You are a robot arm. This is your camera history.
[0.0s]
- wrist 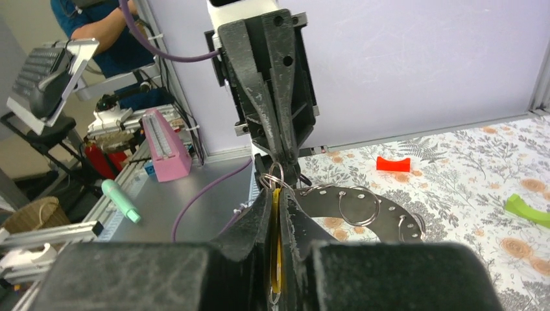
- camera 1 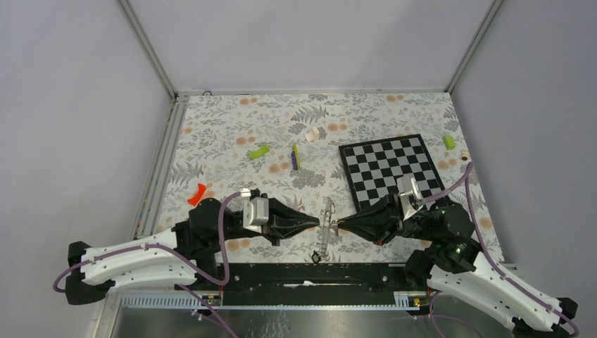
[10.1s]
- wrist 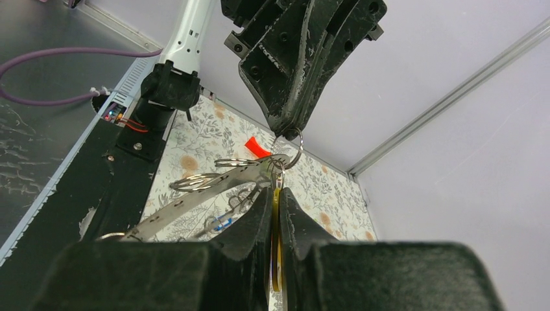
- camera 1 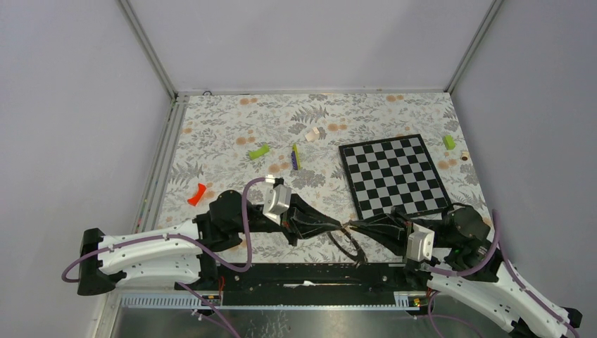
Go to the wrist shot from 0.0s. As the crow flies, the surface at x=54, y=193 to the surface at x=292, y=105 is 2.838 meters.
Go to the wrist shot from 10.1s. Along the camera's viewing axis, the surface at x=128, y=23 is 0.721 meters out.
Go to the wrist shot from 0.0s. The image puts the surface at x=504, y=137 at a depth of 0.695 meters.
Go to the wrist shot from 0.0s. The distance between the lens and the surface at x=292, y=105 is 0.236 meters.
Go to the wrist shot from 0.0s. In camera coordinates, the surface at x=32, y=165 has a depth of 2.457 meters.
